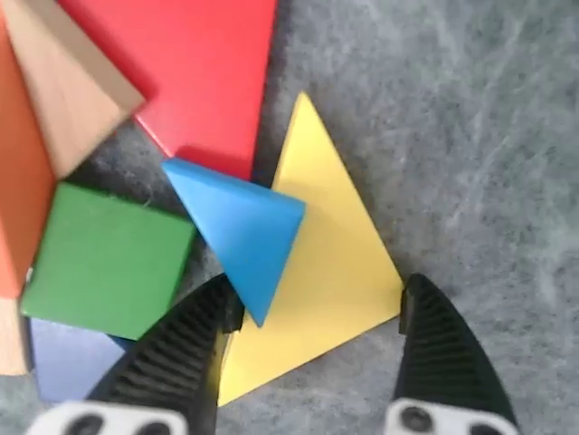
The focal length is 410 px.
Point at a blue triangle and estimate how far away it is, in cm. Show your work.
Location: (243, 227)
Edge pixels: (209, 245), (288, 196)
Apparent size = √((288 − 209)² + (245 − 196)²) = 93 px
Real size ≈ 2.3 cm
Distance = focal length × real size ÷ apparent size = 410 × 2.3 ÷ 93 = 10.1 cm
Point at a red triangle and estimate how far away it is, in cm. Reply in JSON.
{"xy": [195, 69], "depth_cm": 9.6}
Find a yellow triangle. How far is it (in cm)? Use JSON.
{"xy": [317, 272], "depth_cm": 11.3}
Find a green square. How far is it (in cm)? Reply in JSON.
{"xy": [107, 260], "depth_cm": 11.0}
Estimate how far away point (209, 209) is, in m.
0.098
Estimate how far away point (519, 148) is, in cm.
10.7
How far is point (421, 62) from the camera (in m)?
0.100
